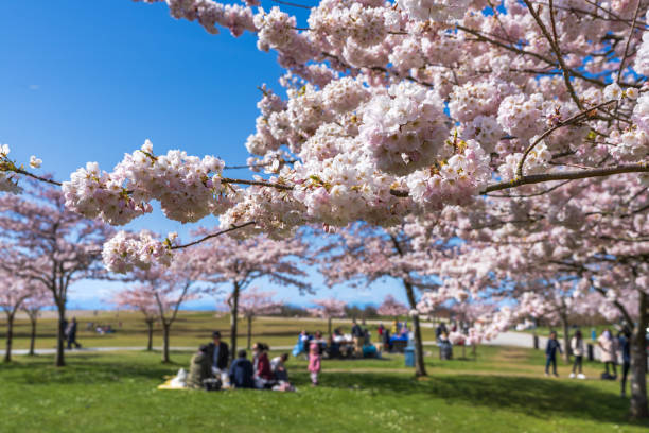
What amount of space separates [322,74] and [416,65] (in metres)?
1.87

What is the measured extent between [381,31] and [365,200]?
3.12 m

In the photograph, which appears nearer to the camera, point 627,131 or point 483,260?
point 627,131

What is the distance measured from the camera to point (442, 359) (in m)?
23.9

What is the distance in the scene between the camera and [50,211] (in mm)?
17922

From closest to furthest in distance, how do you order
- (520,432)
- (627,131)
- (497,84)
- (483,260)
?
(627,131) < (497,84) < (520,432) < (483,260)

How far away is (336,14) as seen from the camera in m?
4.84

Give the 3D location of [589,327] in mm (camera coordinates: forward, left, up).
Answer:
(53344, -31703, -13279)

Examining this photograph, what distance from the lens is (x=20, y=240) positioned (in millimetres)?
17797

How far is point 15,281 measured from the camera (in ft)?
74.9

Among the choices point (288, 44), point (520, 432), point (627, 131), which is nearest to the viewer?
point (627, 131)

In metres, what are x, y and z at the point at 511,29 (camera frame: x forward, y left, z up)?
(6.36, -2.68, 2.68)

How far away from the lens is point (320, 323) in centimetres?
6862

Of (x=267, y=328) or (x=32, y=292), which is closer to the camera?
(x=32, y=292)

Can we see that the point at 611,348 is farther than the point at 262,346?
Yes

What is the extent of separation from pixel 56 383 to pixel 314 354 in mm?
7382

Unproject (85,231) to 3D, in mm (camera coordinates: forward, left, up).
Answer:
(18688, 10038, -645)

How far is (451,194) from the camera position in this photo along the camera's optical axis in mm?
2197

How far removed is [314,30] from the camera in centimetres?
513

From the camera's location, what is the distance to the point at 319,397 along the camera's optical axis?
11.7m

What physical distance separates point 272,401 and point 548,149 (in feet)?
31.2

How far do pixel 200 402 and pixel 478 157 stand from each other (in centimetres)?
1025

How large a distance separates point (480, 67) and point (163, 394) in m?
10.5
